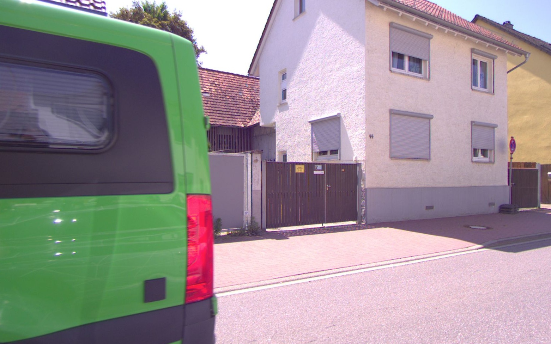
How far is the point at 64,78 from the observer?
5.65 feet

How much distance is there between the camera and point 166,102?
78.3 inches

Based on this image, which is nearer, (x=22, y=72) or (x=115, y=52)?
(x=22, y=72)

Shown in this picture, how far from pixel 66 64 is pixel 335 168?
9.18m

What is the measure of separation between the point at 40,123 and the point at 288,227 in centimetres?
806

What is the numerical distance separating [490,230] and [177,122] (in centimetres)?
972

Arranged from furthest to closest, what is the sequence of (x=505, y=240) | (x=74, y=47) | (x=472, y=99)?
(x=472, y=99) > (x=505, y=240) > (x=74, y=47)

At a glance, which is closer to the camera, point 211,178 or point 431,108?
point 211,178

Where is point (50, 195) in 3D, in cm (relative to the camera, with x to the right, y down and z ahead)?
(-99, 10, 153)

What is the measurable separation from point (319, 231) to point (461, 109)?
27.4 ft

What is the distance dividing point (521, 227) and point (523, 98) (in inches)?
514

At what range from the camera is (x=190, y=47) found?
2018 millimetres

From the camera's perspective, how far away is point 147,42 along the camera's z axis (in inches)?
75.0

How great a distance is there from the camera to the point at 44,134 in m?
1.57

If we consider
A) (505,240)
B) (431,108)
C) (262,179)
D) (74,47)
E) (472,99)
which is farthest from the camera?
(472,99)

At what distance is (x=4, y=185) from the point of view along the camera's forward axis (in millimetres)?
1437

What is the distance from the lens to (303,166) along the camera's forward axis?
9700 mm

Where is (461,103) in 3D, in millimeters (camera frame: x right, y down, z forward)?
(7103, -2535, 13298)

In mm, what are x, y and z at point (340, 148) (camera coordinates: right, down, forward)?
(2164, -737, 11573)

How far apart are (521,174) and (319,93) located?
10392mm

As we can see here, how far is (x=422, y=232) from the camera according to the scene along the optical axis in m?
9.09

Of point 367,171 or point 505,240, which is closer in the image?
point 505,240

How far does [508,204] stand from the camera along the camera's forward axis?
1410 centimetres
